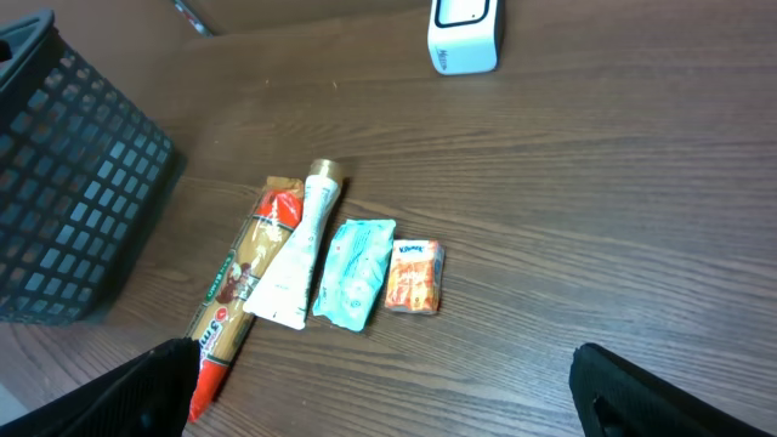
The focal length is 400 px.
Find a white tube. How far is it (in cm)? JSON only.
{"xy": [276, 302], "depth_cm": 46.6}
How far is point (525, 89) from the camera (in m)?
0.49
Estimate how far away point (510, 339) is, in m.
0.37
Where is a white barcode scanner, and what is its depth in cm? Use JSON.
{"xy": [465, 20], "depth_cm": 49.6}
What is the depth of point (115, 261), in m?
0.63
